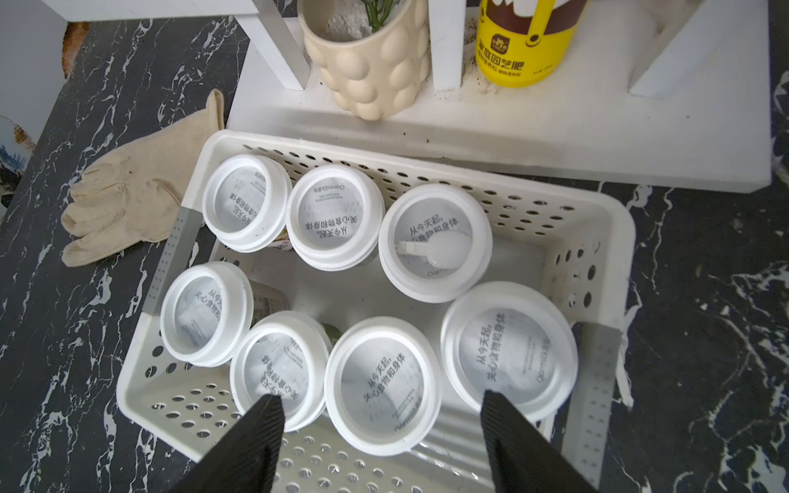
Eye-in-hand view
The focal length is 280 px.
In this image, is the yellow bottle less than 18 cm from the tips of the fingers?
No
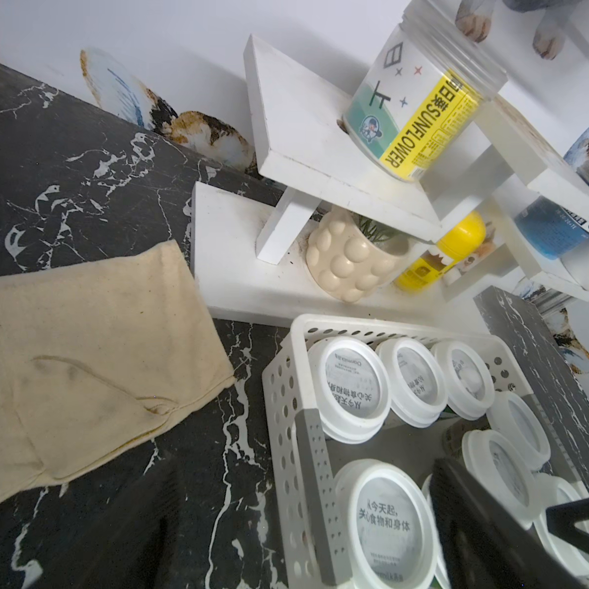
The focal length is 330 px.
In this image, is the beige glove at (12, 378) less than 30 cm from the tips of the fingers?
Yes
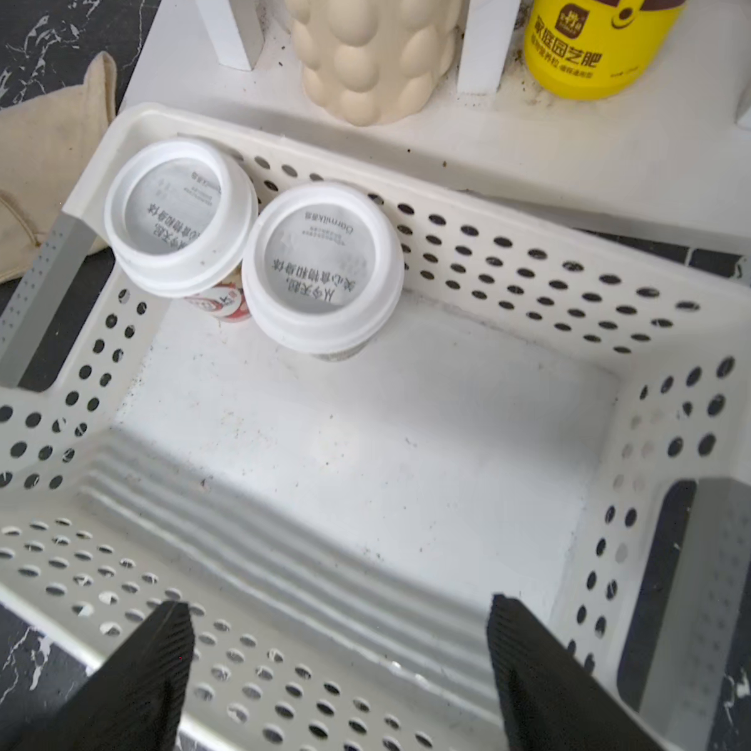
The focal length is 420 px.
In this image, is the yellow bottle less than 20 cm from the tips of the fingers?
No
